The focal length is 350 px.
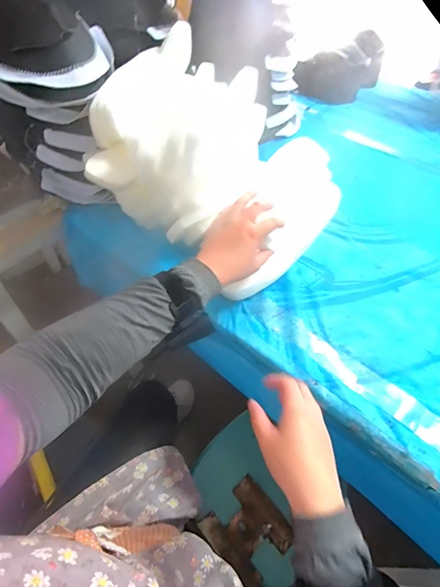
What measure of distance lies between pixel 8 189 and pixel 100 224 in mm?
187

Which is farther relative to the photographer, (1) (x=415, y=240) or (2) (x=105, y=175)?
(1) (x=415, y=240)

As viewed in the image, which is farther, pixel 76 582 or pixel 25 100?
pixel 25 100

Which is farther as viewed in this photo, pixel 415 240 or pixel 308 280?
pixel 415 240

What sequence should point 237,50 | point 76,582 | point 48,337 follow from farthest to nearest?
point 237,50, point 48,337, point 76,582

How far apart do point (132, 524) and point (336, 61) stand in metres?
1.287

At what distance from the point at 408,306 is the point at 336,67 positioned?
2.805 ft

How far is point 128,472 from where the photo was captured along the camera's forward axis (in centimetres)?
58.3

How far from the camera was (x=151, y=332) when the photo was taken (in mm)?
422

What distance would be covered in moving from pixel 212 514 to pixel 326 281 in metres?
0.493

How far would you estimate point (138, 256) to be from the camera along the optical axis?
2.791ft

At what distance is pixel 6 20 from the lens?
0.485 metres

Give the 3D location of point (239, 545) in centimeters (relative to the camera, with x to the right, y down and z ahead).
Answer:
(3.6, 46.4, 64.0)

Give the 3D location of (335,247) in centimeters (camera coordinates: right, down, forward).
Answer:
(23.2, -9.4, 69.8)

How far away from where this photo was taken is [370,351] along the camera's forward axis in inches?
21.45

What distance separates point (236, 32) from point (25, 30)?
0.452m

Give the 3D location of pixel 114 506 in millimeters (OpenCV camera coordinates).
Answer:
(-163, 331, 538)

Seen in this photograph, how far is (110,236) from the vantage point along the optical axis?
0.791m

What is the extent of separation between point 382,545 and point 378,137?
118.4 cm

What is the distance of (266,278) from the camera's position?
58.0cm

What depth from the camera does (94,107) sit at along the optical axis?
0.543 meters

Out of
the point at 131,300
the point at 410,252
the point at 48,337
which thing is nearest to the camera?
the point at 48,337

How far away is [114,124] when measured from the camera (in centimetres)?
53.7
